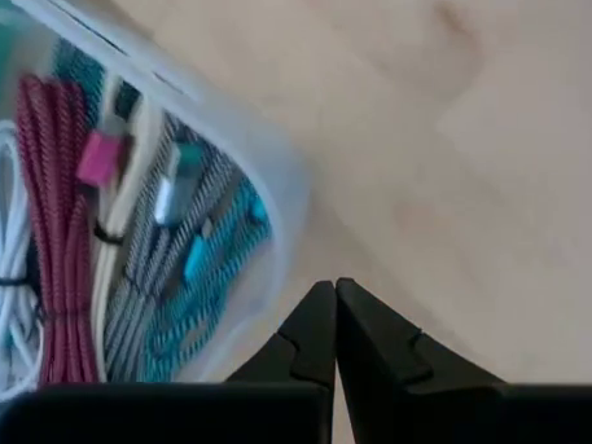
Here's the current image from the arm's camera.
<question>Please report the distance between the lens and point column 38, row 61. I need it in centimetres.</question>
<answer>16.4 cm, roughly.</answer>
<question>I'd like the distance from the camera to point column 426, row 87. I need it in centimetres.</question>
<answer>Estimated at 14.2 cm.</answer>
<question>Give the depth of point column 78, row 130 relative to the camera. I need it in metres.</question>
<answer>0.158 m from the camera.</answer>
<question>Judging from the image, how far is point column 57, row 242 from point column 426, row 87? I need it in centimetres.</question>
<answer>Somewhere around 14.6 cm.</answer>
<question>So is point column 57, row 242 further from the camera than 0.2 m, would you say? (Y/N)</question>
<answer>N</answer>
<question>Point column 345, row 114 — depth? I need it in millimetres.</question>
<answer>150 mm.</answer>
